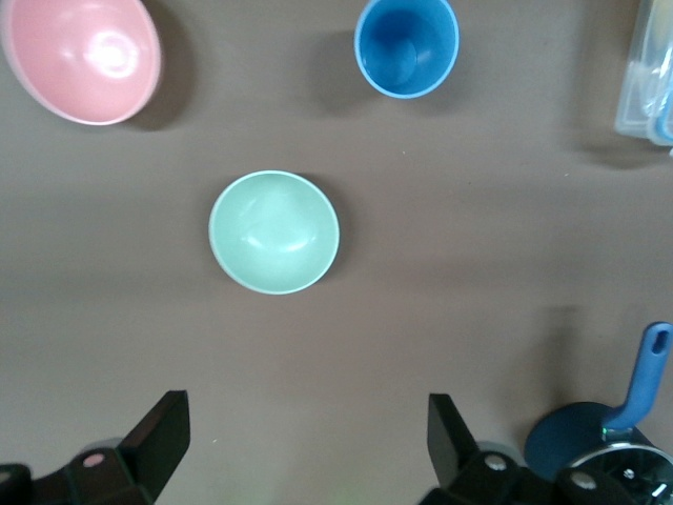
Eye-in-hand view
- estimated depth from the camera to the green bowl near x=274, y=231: 47 cm
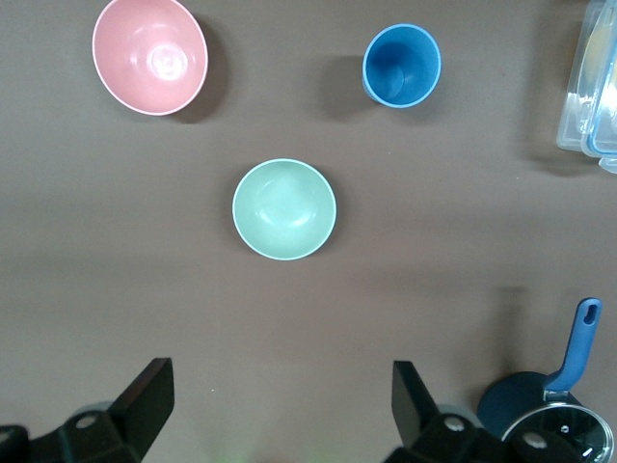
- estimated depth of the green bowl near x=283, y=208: 53 cm
